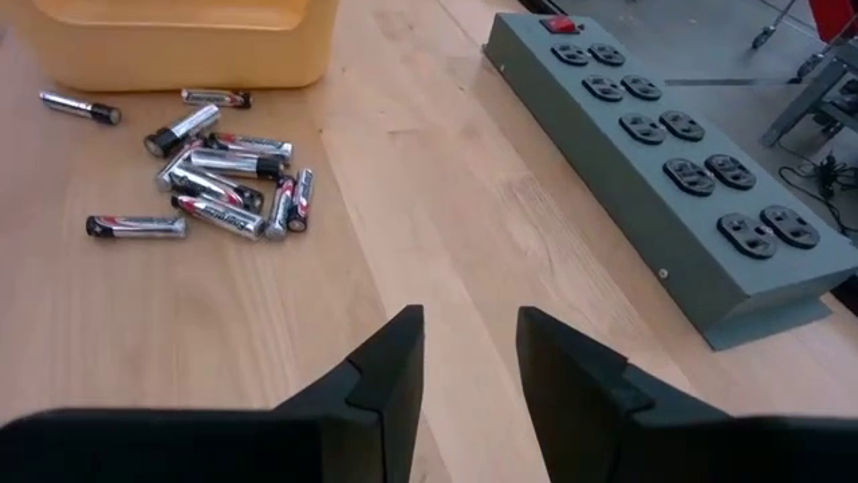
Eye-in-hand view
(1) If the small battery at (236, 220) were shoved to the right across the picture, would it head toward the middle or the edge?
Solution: the middle
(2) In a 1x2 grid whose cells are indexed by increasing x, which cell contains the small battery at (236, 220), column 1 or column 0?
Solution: column 0
